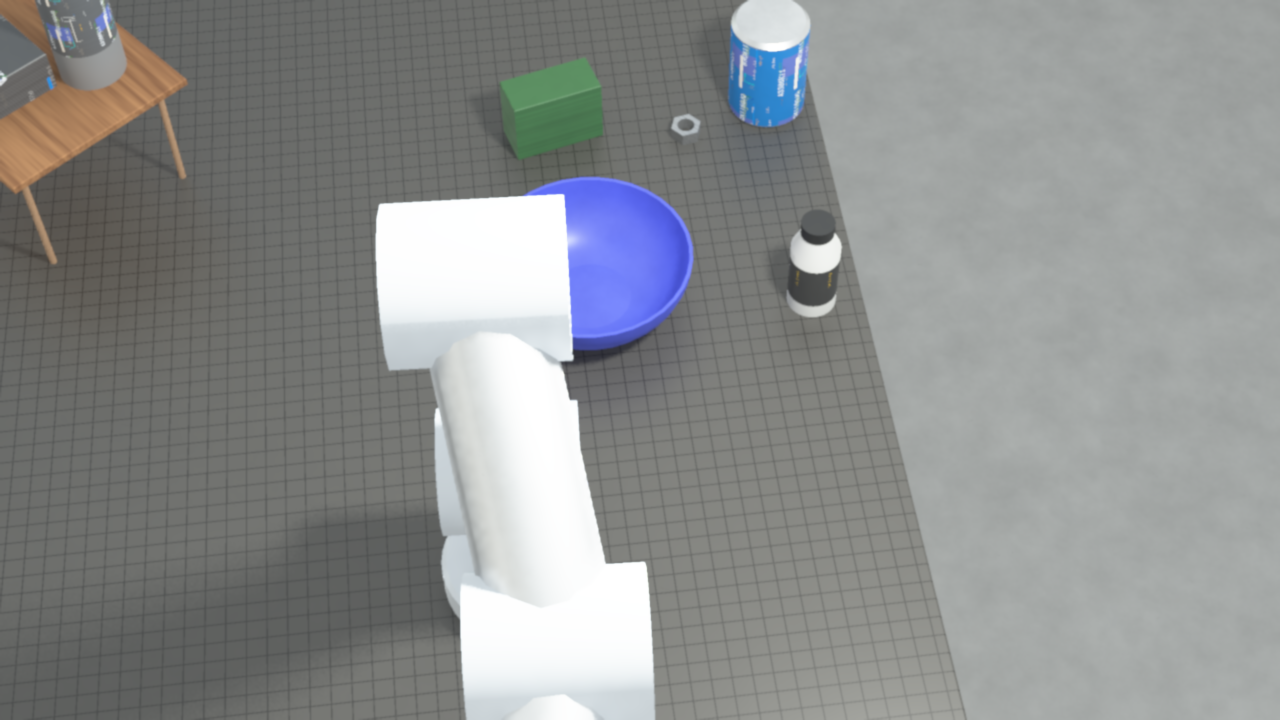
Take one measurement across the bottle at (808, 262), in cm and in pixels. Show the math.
Real size ≈ 4.3 cm
Endpoints: (790, 261), (839, 265)
Size in pixels = √((839 - 790)² + (265 - 261)²) = 49 px
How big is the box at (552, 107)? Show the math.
Real size ≈ 9.8 cm
Endpoints: (503, 122), (601, 94)
Size in pixels = √((601 - 503)² + (122 - 94)²) = 102 px
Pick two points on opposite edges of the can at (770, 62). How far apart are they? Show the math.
Real size ≈ 7.2 cm
Endpoints: (730, 61), (806, 64)
Size in pixels = √((806 - 730)² + (64 - 61)²) = 76 px
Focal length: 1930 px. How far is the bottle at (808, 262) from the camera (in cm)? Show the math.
Depth = focal length · real size / size in pixels = 1930 · 4.3 / 49 = 169.4 cm
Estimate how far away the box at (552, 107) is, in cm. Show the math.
Depth = focal length · real size / size in pixels = 1930 · 9.8 / 102 = 185.4 cm
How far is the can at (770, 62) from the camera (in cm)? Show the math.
Depth = focal length · real size / size in pixels = 1930 · 7.2 / 76 = 182.8 cm
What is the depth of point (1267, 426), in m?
2.421
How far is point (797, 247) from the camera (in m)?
1.685
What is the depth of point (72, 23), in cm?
167.0
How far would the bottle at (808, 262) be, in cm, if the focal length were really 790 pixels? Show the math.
Depth = focal length · real size / size in pixels = 790 · 4.3 / 49 = 69.3 cm
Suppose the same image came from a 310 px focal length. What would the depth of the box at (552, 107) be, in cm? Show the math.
Depth = focal length · real size / size in pixels = 310 · 9.8 / 102 = 29.8 cm
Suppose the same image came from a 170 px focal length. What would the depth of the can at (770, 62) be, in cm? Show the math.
Depth = focal length · real size / size in pixels = 170 · 7.2 / 76 = 16.1 cm
